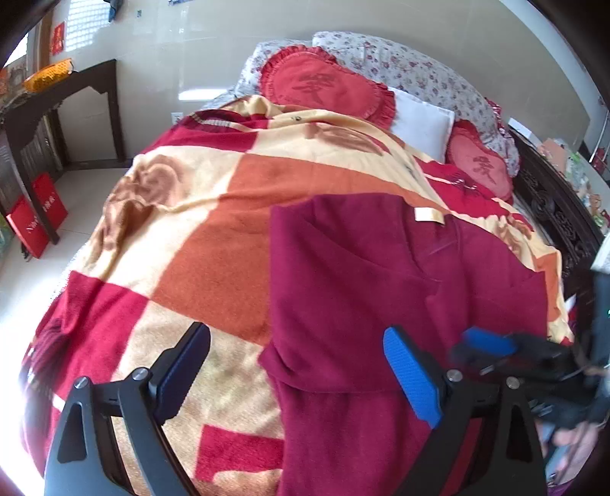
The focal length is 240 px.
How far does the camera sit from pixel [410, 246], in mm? 253
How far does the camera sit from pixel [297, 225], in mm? 207
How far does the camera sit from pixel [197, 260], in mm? 204
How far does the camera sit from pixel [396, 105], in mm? 583
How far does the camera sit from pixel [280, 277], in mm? 191
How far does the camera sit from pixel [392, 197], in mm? 257
